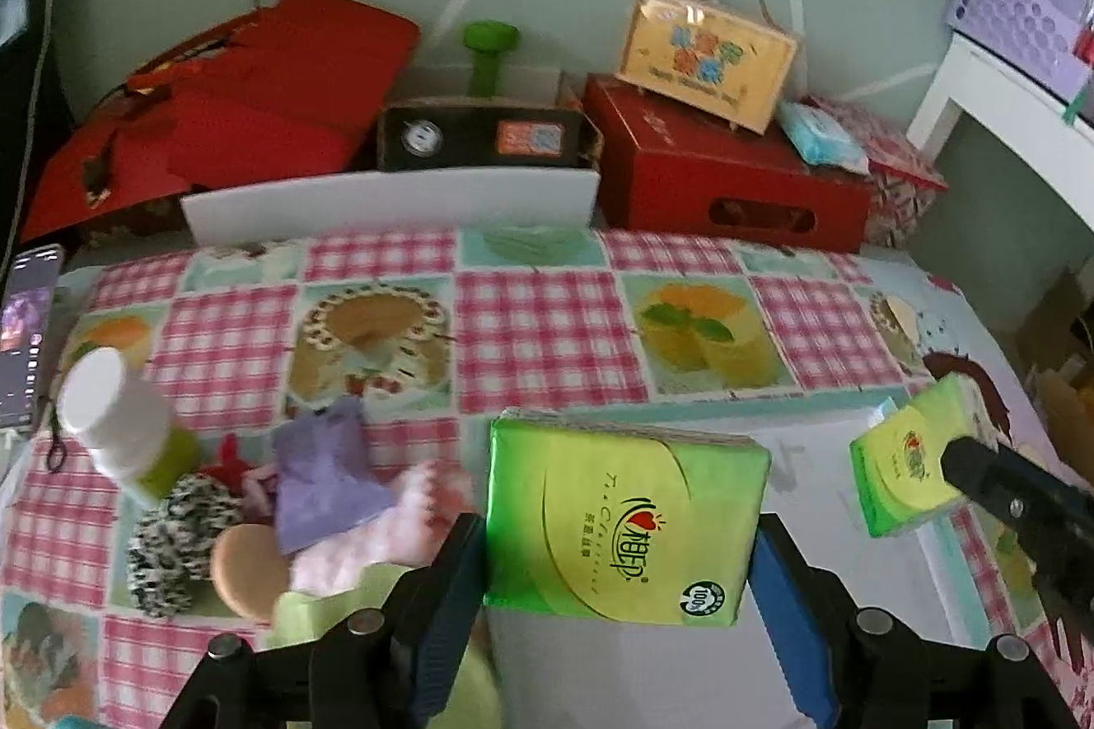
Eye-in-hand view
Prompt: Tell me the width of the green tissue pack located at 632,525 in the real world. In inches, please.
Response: 2.3 in wide.

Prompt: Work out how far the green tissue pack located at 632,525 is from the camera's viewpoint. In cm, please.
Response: Roughly 10.7 cm.

